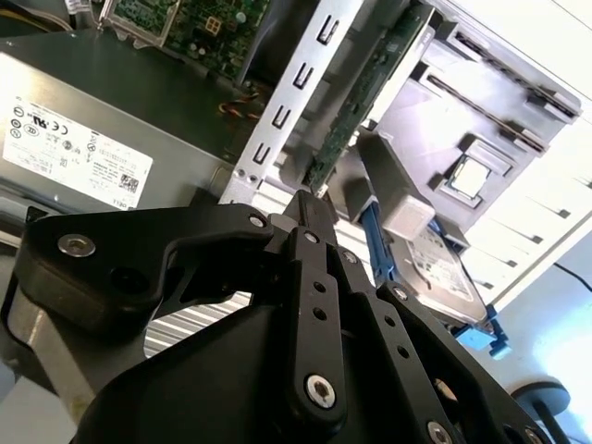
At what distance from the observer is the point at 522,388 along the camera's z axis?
1860mm

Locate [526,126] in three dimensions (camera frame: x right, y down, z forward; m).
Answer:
(0.220, -0.091, 0.345)

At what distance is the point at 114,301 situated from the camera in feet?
0.210

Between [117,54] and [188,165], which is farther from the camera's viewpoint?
[117,54]

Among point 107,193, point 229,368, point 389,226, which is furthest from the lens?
point 389,226

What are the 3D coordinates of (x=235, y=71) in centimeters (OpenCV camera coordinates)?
(-5.2, -13.0, 31.7)

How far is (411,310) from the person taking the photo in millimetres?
109

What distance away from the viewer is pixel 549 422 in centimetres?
192.2

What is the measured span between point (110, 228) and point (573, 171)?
1.478ft

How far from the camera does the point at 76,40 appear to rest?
23.9 centimetres

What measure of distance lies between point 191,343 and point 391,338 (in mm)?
46

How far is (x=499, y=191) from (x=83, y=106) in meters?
0.380

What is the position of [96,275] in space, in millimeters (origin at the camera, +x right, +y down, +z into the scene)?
(-37, 10, 67)

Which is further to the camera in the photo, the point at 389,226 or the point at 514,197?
the point at 514,197

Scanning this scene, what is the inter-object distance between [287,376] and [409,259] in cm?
26.3

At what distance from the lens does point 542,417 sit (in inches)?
76.57

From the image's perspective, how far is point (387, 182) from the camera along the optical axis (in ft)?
0.931

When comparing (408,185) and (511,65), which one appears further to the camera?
(511,65)

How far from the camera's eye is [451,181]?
1.204ft

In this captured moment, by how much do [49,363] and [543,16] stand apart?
40.2cm

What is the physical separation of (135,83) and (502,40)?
0.302 metres

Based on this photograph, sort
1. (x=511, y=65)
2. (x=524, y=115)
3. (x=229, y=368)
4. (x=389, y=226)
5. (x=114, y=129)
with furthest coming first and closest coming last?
(x=524, y=115), (x=511, y=65), (x=389, y=226), (x=114, y=129), (x=229, y=368)

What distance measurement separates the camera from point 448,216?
0.398m
